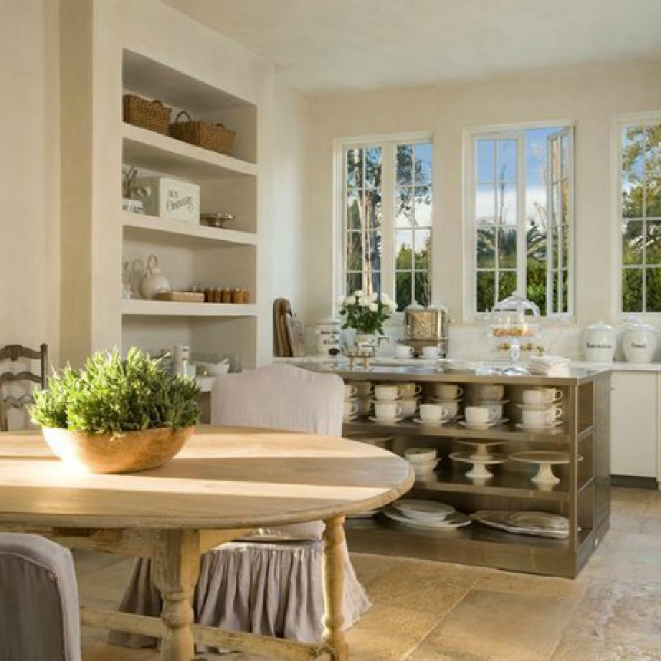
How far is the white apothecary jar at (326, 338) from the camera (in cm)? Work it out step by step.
Edge pixels: (328, 317), (328, 355)
Real size ≈ 29.0 cm
Apparent size = 355 - 317 = 38 px
Focal length ≈ 880 px
Depth = focal length × real size / apparent size = 880 × 29.0 / 38 = 671.6 cm
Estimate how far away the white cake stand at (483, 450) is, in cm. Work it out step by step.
Edge pixels: (456, 442), (503, 445)
Real size ≈ 20.5 cm
Apparent size = √((503 - 456)² + (445 - 442)²) = 47 px
Depth = focal length × real size / apparent size = 880 × 20.5 / 47 = 383.8 cm
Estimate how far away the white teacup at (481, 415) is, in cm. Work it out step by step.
Edge pixels: (464, 415), (494, 415)
Real size ≈ 12.8 cm
Apparent size = 494 - 464 = 30 px
Depth = focal length × real size / apparent size = 880 × 12.8 / 30 = 375.5 cm
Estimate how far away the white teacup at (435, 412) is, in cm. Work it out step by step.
Edge pixels: (419, 413), (448, 413)
Real size ≈ 12.8 cm
Apparent size = 448 - 419 = 29 px
Depth = focal length × real size / apparent size = 880 × 12.8 / 29 = 388.4 cm
